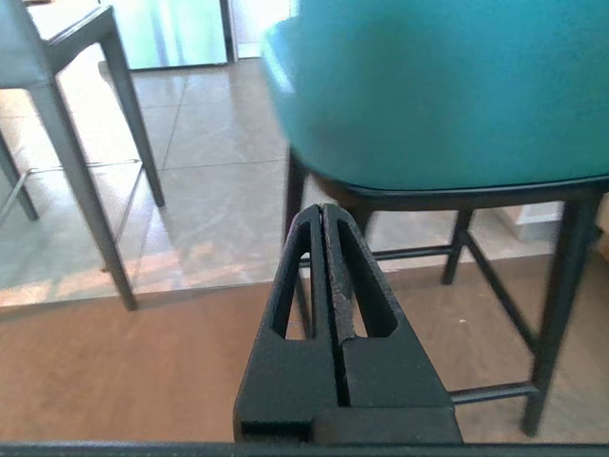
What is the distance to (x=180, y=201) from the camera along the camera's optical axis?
1287 millimetres

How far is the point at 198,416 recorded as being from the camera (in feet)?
2.47

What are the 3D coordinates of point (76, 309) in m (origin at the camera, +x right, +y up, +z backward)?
(-0.548, -0.194, -0.943)

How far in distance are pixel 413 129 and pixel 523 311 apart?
80.9cm

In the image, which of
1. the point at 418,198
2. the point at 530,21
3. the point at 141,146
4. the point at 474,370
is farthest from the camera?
the point at 141,146

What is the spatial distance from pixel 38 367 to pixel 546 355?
95.8cm

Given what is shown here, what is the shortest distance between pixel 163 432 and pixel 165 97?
165.1cm

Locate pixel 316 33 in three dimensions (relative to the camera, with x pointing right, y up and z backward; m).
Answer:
(0.008, 0.137, -0.286)

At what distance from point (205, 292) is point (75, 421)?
0.38 metres

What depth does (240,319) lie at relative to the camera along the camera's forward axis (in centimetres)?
92.5

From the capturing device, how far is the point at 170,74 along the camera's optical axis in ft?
7.24

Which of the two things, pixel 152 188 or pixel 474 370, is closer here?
pixel 474 370

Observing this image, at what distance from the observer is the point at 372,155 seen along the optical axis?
331mm

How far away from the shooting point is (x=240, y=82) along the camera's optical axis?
2108 millimetres

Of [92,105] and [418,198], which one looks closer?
[418,198]

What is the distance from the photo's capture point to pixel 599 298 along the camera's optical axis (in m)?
0.96

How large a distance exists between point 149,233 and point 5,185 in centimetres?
57.8

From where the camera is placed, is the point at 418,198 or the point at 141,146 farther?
the point at 141,146

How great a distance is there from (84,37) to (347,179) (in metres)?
0.70

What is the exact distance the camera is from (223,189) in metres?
1.34

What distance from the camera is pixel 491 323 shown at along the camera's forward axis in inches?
36.13

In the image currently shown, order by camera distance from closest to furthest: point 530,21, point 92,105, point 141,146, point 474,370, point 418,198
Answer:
point 530,21
point 418,198
point 474,370
point 141,146
point 92,105

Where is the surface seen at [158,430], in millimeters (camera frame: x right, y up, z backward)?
(-270, -374, -731)
